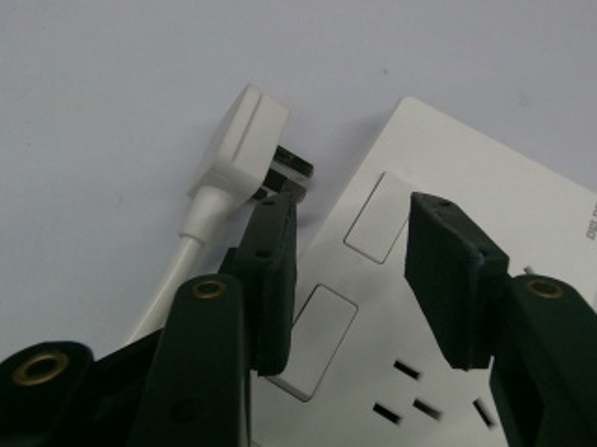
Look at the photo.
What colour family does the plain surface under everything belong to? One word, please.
Grey
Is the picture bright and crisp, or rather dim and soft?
Rather dim and soft
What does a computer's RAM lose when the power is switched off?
Its stored data
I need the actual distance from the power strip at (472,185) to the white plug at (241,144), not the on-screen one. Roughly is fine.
3 inches.
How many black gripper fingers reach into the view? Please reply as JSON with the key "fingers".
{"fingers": 2}
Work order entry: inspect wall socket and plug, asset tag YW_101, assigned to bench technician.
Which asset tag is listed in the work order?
YW_101
